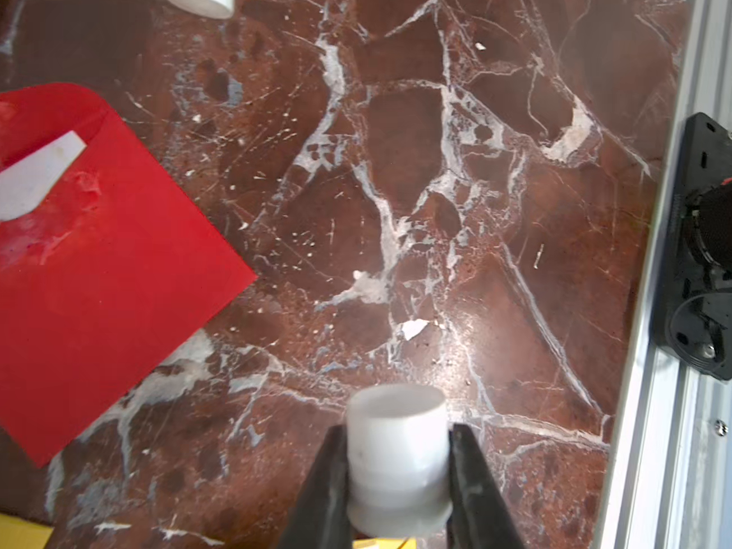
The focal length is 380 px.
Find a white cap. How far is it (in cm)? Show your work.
Pixel: (410, 484)
Endpoints: (348, 462), (448, 460)
Span in the image = √((448 − 348)² + (462 − 460)²) = 100 px
Actual span ≈ 1.9 cm
Depth = focal length × actual span ÷ span in the image = 380 × 1.9 ÷ 100 = 7.2 cm
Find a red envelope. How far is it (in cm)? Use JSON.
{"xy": [51, 301], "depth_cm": 16.7}
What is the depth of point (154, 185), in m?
0.19
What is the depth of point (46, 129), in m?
0.18
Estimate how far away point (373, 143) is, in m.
0.24
